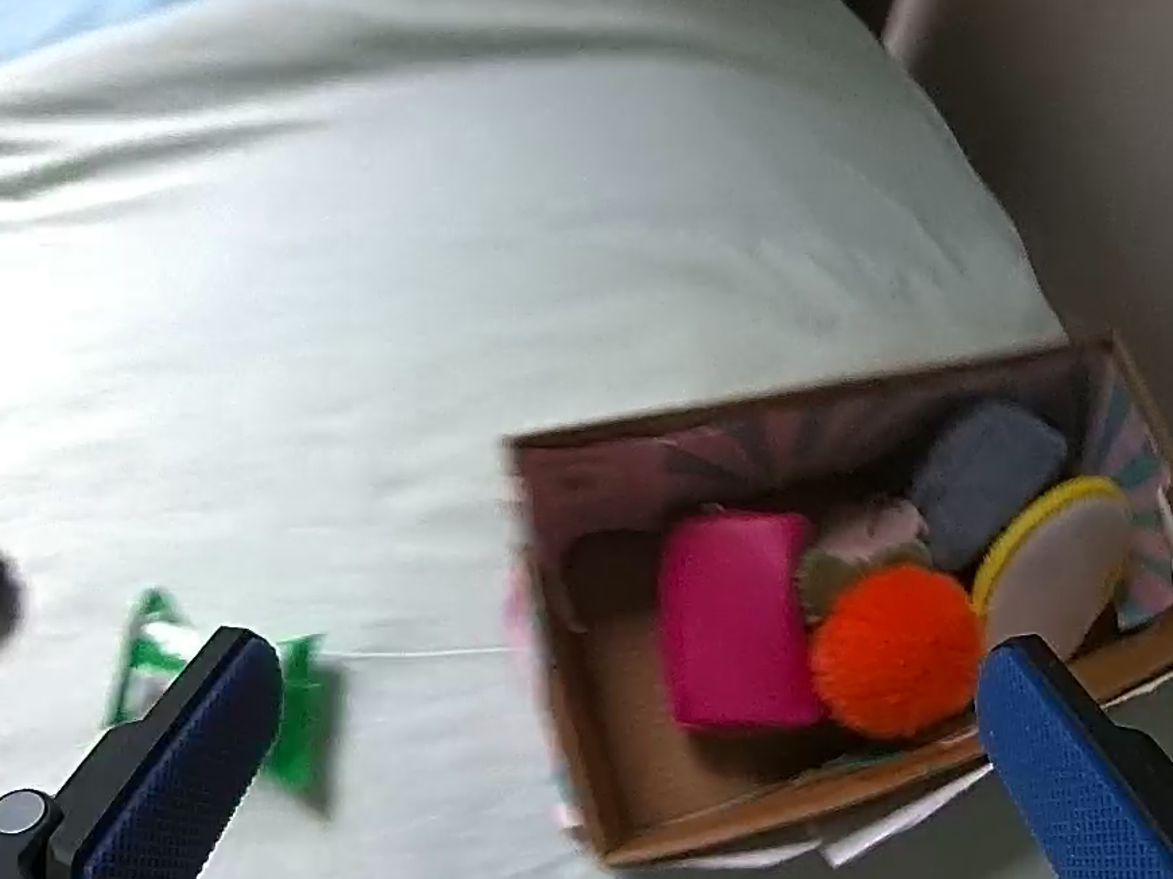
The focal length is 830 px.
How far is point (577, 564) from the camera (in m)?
0.377
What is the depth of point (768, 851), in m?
0.256
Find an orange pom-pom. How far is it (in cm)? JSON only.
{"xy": [896, 671], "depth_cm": 29.4}
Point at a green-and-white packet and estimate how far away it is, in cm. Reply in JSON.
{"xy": [303, 724], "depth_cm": 34.1}
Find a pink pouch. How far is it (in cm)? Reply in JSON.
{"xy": [734, 644], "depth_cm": 32.4}
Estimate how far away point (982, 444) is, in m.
0.346
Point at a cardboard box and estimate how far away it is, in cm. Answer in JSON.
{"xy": [633, 792], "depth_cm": 33.2}
